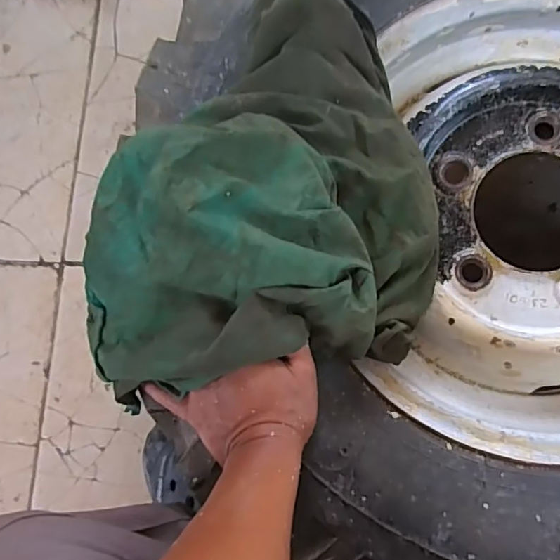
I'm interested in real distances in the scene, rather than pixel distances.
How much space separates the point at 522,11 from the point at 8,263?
684 mm

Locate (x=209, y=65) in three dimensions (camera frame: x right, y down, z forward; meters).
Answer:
(-0.063, -0.194, 0.456)

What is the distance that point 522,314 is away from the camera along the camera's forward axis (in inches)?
17.02

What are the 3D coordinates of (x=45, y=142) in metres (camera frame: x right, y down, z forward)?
(-0.321, -0.189, 0.707)

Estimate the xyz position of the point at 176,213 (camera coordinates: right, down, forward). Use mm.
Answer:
(-73, -47, 357)

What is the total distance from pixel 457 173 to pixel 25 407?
23.44 inches

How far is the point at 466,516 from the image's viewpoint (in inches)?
14.35

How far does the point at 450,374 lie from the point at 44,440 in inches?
19.85

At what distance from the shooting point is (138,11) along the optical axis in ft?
2.39

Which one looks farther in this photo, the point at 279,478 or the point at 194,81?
the point at 194,81

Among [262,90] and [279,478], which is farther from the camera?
[262,90]

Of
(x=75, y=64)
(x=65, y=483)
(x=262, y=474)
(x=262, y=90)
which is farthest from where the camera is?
(x=75, y=64)

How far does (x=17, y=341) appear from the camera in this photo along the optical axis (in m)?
0.66

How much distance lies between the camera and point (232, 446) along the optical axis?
0.36 meters

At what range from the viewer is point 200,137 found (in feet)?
1.18

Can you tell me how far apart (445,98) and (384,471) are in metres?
0.34

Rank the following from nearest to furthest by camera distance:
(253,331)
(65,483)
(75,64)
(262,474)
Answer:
(262,474), (253,331), (65,483), (75,64)

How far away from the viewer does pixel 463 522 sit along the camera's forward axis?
0.36 meters

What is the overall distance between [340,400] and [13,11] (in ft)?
2.48

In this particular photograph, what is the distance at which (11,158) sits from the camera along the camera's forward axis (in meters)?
0.71

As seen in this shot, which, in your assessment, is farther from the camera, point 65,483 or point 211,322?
point 65,483

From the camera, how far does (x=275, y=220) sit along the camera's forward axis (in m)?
0.37

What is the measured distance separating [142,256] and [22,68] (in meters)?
0.54
